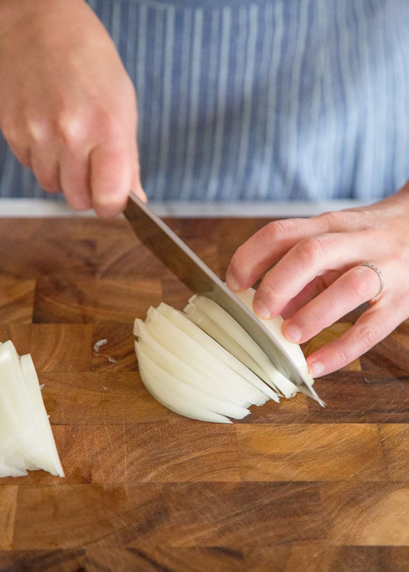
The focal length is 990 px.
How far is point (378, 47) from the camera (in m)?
0.70
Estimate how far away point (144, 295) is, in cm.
64.0
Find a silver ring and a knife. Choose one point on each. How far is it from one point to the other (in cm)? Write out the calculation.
Silver ring: at (378, 274), depth ≈ 57.0 cm
Knife: at (209, 286), depth ≈ 57.6 cm
Offset across the image ≈ 9.7 cm
Depth offset = 57.6 - 57.0 = 0.6 cm
Total distance = sqrt(offset across the image^2 + depth offset^2) = sqrt(9.7^2 + 0.6^2) = 9.7 cm
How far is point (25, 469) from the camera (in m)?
0.54
